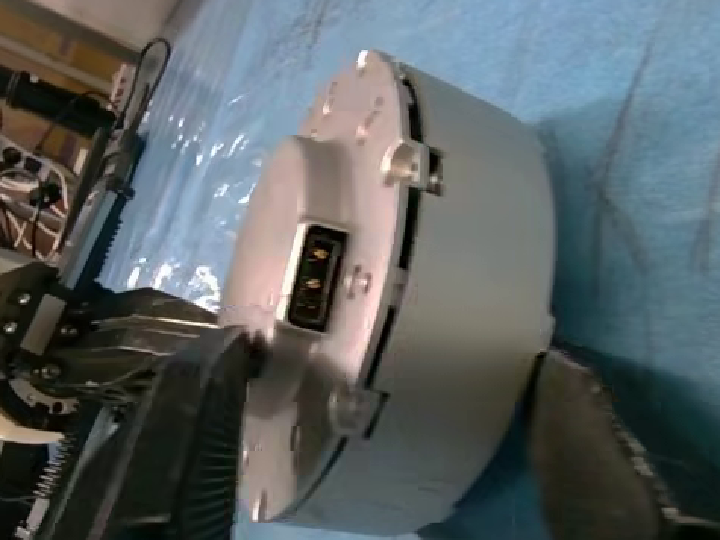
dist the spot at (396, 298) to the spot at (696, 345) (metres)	0.04
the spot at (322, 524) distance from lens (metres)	0.10
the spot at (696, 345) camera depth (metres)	0.09
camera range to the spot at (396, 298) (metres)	0.09
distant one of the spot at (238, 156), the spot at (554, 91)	spot at (238, 156)
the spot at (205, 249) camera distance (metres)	0.33
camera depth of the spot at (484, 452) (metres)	0.09
